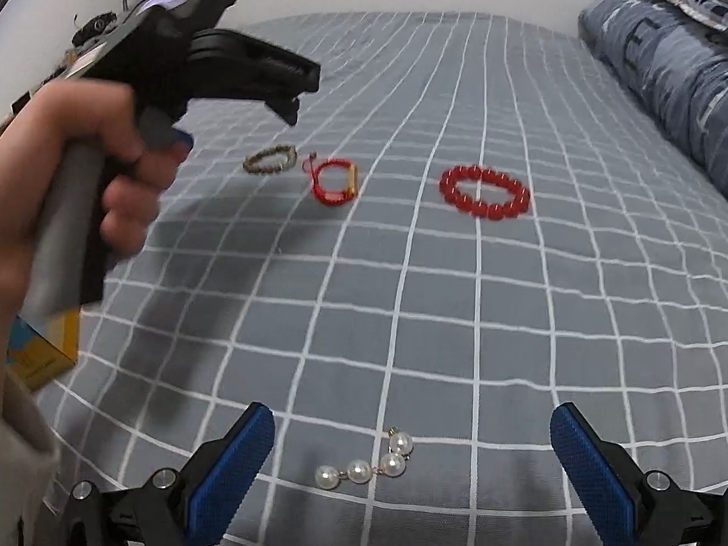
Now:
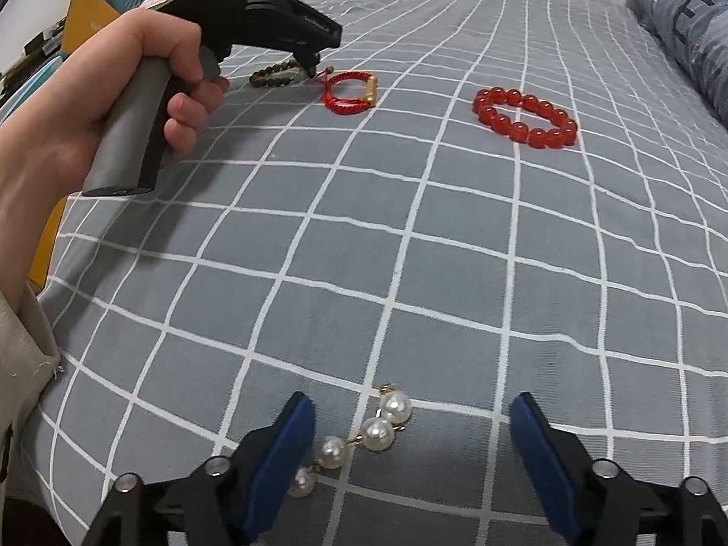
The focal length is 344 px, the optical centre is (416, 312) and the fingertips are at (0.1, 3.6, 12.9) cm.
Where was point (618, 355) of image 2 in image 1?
[567, 388]
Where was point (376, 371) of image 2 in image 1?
[384, 420]
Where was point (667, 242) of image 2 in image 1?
[611, 285]
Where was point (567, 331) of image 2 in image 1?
[524, 375]
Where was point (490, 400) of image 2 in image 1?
[469, 432]
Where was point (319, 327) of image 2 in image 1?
[340, 391]
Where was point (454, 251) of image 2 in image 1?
[433, 324]
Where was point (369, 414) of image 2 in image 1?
[383, 451]
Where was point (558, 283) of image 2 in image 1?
[515, 339]
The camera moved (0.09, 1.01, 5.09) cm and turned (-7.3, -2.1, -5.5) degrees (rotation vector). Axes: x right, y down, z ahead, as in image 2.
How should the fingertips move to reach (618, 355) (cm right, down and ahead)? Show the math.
Match in image 1: (567, 388)
Lens distortion: too large to triangulate
Estimated depth ≈ 13.4 cm
Right of the camera ≈ 9.1 cm
Down from the camera ≈ 1.9 cm
Offset = (right, down, depth) - fingertips = (9.1, 1.9, 13.4) - (0.1, 3.6, 12.9) = (9.0, -1.7, 0.5) cm
Would the fingertips close on that exact spot? no
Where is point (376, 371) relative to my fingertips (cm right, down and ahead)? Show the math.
Match in image 1: (384, 420)
Lens distortion: too large to triangulate
Estimated depth ≈ 12.5 cm
Right of the camera = (x - centre x) × depth / focal length = (376 - 416) × 12.5 / 344 = -1.5 cm
Down from the camera = (y - centre y) × depth / focal length = (371 - 312) × 12.5 / 344 = 2.1 cm
Offset = (right, down, depth) - fingertips = (-1.5, 2.1, 12.5) - (0.1, 3.6, 12.9) = (-1.6, -1.5, -0.4) cm
Would the fingertips close on that exact spot? maybe
